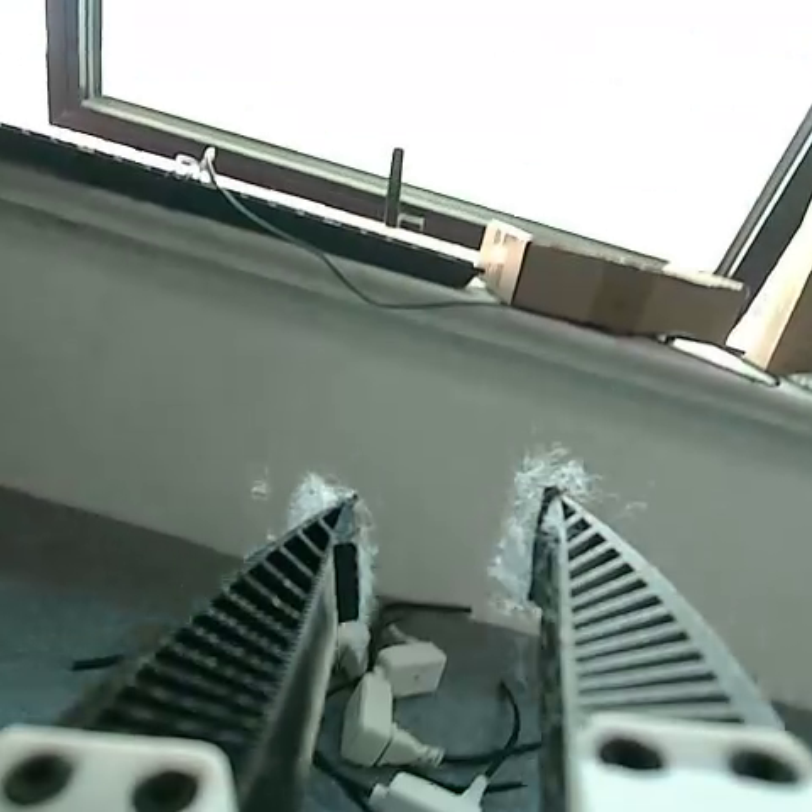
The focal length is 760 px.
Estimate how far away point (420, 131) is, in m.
0.779
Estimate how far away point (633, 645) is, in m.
0.093
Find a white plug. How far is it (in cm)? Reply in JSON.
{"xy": [411, 667], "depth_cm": 51.3}
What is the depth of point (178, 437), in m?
0.588
